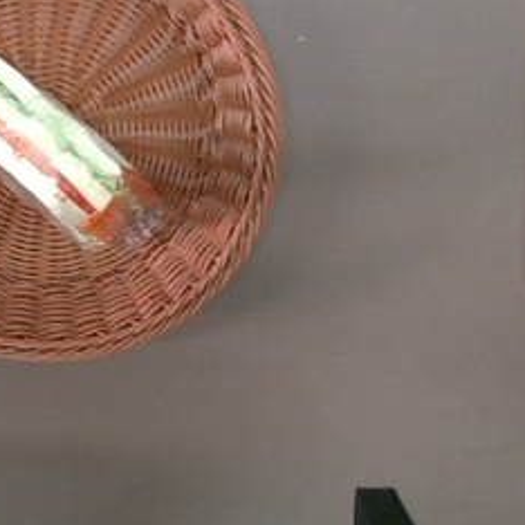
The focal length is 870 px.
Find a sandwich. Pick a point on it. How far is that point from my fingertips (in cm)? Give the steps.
Where the fingertips would meet: at (92, 464), depth: about 16.3 cm
Sandwich: at (84, 182), depth: about 48.2 cm
Ahead = object depth - fingertip depth = 48.2 - 16.3 = 31.9 cm
Right of the fingertips: about -2.8 cm
Down from the fingertips: about -5.4 cm
Straight-line distance = sqrt(ahead^2 + right^2 + down^2) = sqrt(31.9^2 + (-2.8)^2 + (-5.4)^2) = 32.5 cm
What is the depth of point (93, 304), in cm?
59.1
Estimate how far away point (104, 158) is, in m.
0.49
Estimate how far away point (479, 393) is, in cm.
64.3
